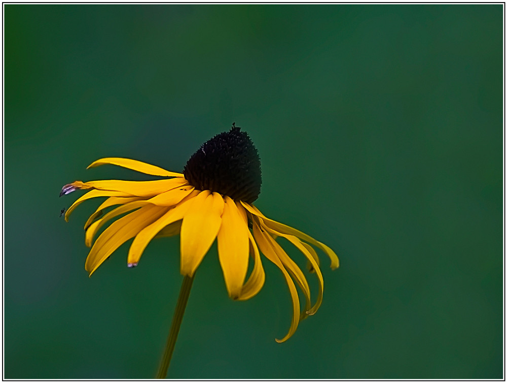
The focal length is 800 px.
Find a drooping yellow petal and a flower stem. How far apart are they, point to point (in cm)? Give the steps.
Drooping yellow petal: pixel (290, 284), depth ~ 17.8 cm
Flower stem: pixel (175, 326), depth ~ 16.9 cm
Difference across the image ~ 2.6 cm
Depth difference = 17.8 - 16.9 = 0.9 cm
Total distance = sqrt(difference across the image**2 + depth difference**2) = sqrt(2.6**2 + 0.9**2) = 2.8 cm
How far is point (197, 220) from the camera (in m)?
0.172
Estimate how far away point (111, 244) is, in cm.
18.1
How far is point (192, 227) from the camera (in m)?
0.169
